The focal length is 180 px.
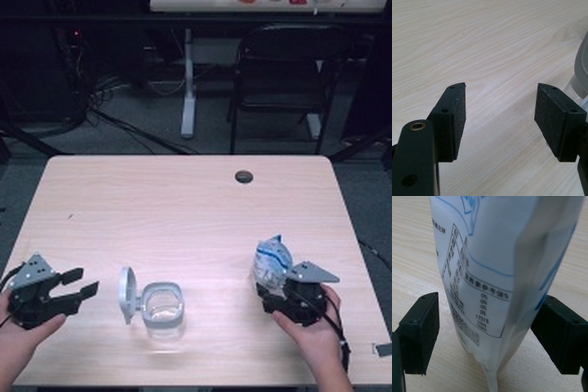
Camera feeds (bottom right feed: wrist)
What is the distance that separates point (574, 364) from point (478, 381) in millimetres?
83

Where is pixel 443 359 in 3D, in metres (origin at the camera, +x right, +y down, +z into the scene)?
(-0.039, 0.054, 0.144)

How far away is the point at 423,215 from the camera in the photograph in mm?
263

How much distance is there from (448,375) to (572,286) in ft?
0.501

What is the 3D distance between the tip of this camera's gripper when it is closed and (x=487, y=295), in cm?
6.1

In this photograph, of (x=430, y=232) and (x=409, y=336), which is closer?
(x=409, y=336)

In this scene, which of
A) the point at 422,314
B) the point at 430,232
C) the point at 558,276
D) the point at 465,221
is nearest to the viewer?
the point at 465,221

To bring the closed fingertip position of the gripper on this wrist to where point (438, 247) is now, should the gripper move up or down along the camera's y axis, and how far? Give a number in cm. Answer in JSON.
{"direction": "up", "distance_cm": 2.7}

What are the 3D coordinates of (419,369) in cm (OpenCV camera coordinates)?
(-2.9, 3.2, 7.1)

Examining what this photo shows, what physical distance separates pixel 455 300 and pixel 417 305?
2.4 centimetres

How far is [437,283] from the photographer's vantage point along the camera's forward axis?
18.9 cm

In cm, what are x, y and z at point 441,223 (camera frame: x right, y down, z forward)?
(-1.9, -2.7, 6.7)

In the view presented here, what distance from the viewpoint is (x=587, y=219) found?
10.85 inches

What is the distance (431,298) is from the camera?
0.089m

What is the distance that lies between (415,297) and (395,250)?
84 mm

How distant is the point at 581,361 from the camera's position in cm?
7.7

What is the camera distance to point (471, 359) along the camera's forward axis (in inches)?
5.74

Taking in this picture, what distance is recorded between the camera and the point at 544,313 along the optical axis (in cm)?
9.0

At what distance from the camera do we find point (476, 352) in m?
0.085

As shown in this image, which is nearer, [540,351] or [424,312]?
[424,312]

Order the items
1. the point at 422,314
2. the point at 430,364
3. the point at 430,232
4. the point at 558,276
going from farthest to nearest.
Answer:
the point at 430,232 > the point at 558,276 > the point at 430,364 > the point at 422,314

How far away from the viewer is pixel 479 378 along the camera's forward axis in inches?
5.45

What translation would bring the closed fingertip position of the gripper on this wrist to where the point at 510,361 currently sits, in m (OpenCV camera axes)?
(0.021, 0.049, 0.035)

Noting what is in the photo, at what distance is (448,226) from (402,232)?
0.698 ft

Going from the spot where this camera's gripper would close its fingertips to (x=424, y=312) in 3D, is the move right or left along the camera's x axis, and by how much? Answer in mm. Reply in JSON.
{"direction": "left", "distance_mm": 25}

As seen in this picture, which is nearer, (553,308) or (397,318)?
(553,308)

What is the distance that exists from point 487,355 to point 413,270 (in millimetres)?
157
